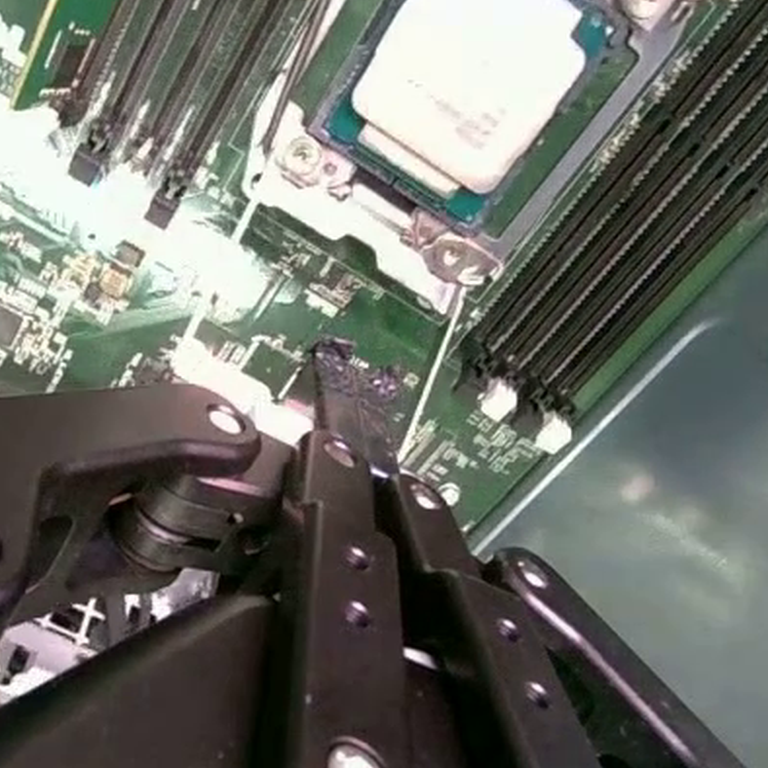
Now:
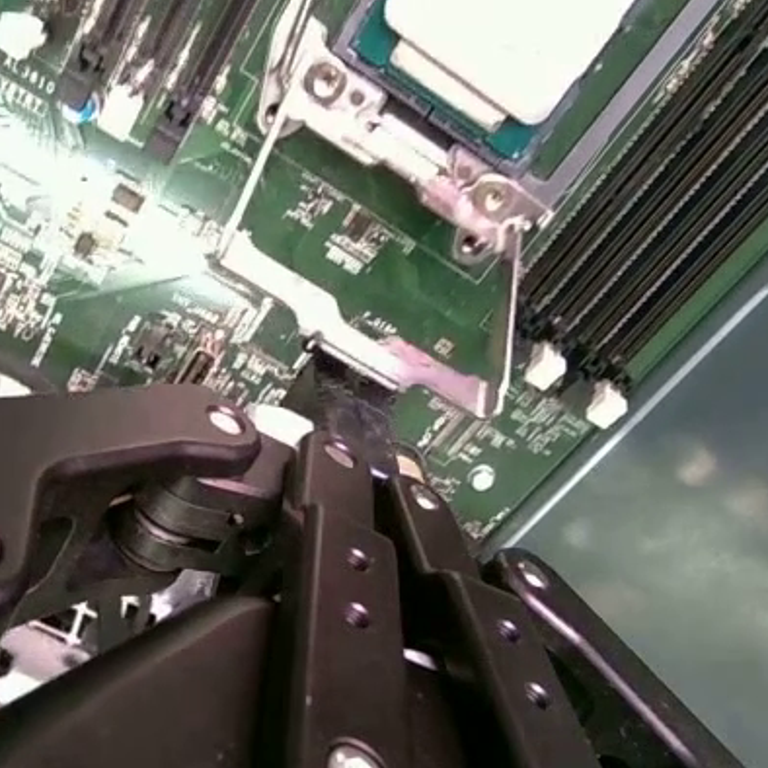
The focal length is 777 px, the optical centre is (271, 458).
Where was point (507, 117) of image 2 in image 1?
[461, 187]
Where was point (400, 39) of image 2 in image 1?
[366, 123]
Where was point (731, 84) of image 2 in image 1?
[656, 158]
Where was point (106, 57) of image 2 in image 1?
[111, 139]
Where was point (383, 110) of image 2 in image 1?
[353, 180]
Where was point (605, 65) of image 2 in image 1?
[546, 141]
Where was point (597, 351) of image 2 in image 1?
[546, 386]
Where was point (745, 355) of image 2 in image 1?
[676, 390]
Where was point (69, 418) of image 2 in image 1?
on the gripper
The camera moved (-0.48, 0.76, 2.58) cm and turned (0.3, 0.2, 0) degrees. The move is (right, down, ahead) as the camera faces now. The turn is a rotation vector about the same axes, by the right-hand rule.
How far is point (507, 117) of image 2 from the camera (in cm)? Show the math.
In image 1: (461, 187)
Lens distortion: small
With the camera's turn undone = (461, 187) rotated by (-0.3, -0.2, 0) degrees = (458, 192)
Shift in y = 192 - 117 = 75 px
Pixels from centre = 192 - 458 = -266 px
Depth = (focal length * move down - pixels from centre * move ahead) / shift = (777 * 0.76 - (-266) * 2.58) / 75 = (590.52 - (-686.28)) / 75 = 1276.8 / 75 = 17.0 cm
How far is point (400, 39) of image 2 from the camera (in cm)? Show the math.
In image 1: (366, 123)
Lens distortion: small
With the camera's turn undone = (366, 123) rotated by (-0.3, -0.2, 0) degrees = (363, 128)
Shift in y = 128 - 39 = 89 px
Pixels from centre = 128 - 458 = -330 px
Depth = (focal length * move down - pixels from centre * move ahead) / shift = (777 * 0.76 - (-330) * 2.58) / 89 = (590.52 - (-851.4)) / 89 = 1441.92 / 89 = 16.2 cm
